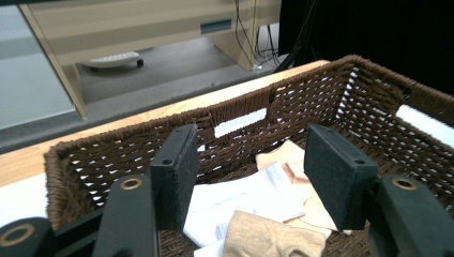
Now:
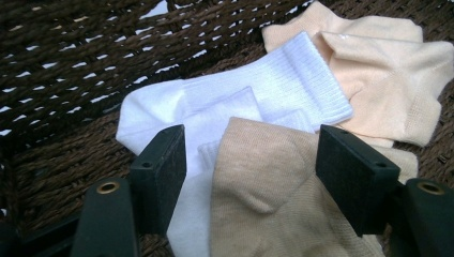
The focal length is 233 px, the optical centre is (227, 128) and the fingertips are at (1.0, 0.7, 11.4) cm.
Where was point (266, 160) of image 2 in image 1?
[251, 232]
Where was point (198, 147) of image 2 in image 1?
[216, 225]
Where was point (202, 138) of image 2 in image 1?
[219, 221]
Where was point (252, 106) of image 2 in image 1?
[246, 204]
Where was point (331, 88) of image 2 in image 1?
[293, 196]
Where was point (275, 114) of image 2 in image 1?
[260, 209]
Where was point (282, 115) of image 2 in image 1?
[264, 210]
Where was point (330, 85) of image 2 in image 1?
[292, 194]
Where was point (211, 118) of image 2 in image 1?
[224, 209]
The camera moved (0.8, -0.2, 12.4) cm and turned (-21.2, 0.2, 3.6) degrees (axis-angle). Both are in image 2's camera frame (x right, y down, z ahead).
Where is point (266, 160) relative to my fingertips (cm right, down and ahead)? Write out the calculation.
Same point in image 1: (251, 232)
Lens distortion: small, but the parallax is too slight for a reliable depth
Estimated depth ≈ 10.1 cm
Right of the camera = (x − centre x) × depth / focal length = (266 − 227) × 10.1 / 233 = 1.7 cm
Down from the camera = (y − centre y) × depth / focal length = (160 − 128) × 10.1 / 233 = 1.4 cm
From the fingertips = (right, down, depth) − fingertips = (1.7, 1.4, 10.1) − (1.0, 0.7, 11.4) = (0.7, 0.7, -1.3) cm
Between the fingers? yes
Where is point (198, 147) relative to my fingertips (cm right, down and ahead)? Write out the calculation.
Same point in image 1: (216, 225)
Lens distortion: small
Corrected for the turn = (216, 225) rotated by (21.2, -0.2, -3.6) degrees = (219, 134)
Parallax in x = 219 − 198 = 21 px
Pixels from centre = 219 − 227 = -8 px
Depth = (focal length × move right − pixels from centre × move ahead) / parallax = (233 × 0.8 − (-8) × 12.4) / 21 = (186.4 − (-99.2)) / 21 = 285.6 / 21 = 13.6 cm
Right of the camera = (x − centre x) × depth / focal length = (198 − 227) × 13.6 / 233 = -1.7 cm
Down from the camera = (y − centre y) × depth / focal length = (147 − 128) × 13.6 / 233 = 1.1 cm
From the fingertips = (right, down, depth) − fingertips = (-1.7, 1.1, 13.6) − (1.0, 0.7, 11.4) = (-2.7, 0.4, 2.2) cm
Between the fingers? no
